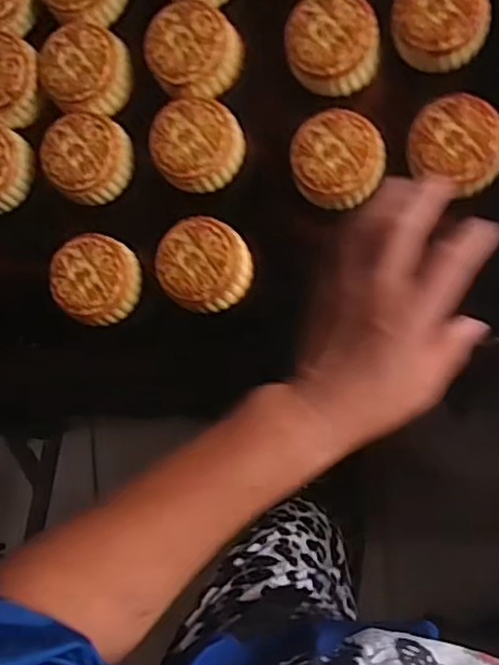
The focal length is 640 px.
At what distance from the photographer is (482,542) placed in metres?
1.146

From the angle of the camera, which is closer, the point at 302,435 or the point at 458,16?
the point at 302,435

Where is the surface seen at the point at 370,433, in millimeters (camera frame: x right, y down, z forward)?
(69, 58, 354)

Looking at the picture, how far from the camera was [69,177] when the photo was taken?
0.592 m

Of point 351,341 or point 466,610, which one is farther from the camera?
point 466,610

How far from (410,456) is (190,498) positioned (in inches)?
40.10

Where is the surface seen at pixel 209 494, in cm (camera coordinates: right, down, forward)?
(-2.0, 8.5, 33.1)

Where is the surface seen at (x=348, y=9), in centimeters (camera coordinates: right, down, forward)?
(8.3, -25.5, 54.3)

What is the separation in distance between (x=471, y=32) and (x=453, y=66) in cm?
2.7

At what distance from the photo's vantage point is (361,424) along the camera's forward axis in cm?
35.1

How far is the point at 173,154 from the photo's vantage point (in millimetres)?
564

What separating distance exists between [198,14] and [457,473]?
93.7 centimetres

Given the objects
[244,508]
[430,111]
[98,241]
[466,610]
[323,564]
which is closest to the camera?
[244,508]

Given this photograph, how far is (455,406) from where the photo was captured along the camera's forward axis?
120.1 cm

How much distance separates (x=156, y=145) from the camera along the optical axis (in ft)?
1.867

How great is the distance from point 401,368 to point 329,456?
0.211 feet

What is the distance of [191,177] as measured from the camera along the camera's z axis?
56.4cm

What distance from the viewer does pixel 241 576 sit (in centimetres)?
63.2

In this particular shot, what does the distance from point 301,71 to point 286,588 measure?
1.533 feet

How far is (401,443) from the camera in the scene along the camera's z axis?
4.201 ft

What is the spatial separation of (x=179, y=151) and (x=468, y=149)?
0.768ft

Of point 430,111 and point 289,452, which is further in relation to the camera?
point 430,111

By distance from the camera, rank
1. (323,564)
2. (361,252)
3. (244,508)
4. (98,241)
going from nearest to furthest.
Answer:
(244,508), (361,252), (98,241), (323,564)
